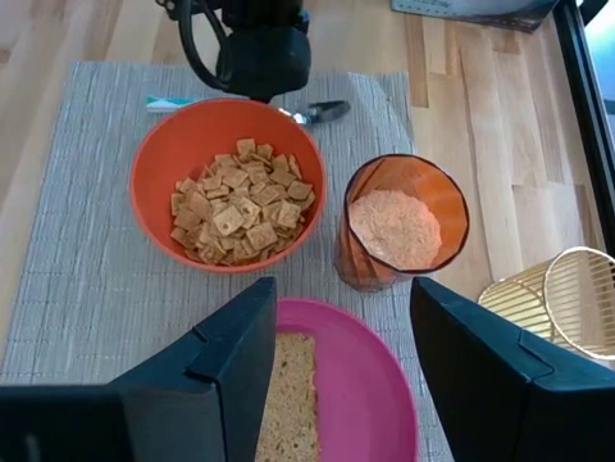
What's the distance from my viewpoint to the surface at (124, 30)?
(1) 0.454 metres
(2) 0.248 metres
(1)
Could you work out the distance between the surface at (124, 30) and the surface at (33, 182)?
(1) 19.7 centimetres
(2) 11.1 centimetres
(1)
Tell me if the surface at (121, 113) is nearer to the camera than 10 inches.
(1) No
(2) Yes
(1)
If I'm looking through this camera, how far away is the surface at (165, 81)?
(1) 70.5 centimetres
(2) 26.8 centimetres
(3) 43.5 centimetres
(3)
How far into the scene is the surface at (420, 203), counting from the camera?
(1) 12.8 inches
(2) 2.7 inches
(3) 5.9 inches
(1)
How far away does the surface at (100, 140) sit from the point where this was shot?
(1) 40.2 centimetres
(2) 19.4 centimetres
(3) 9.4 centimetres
(1)
